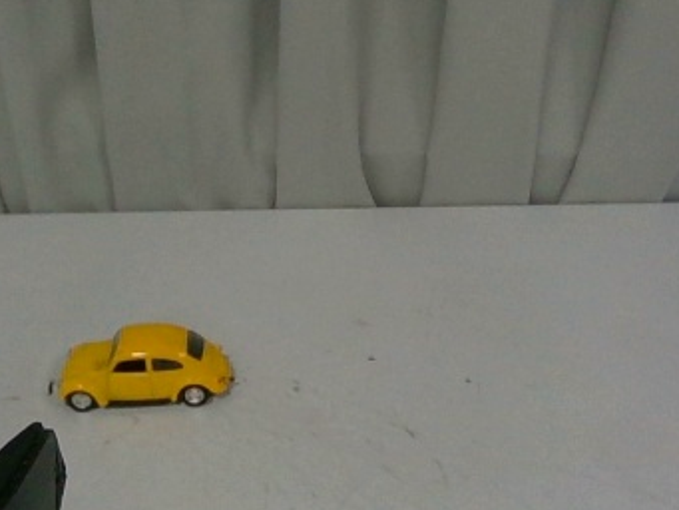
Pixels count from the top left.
The physical width of the rounded glossy toy car at (150, 361) comes out to 4.4 centimetres.
The maximum extent of the rounded glossy toy car at (150, 361) is roughly 9.3 centimetres.
In camera coordinates, the rounded glossy toy car at (150, 361) has a depth of 44.0 centimetres.
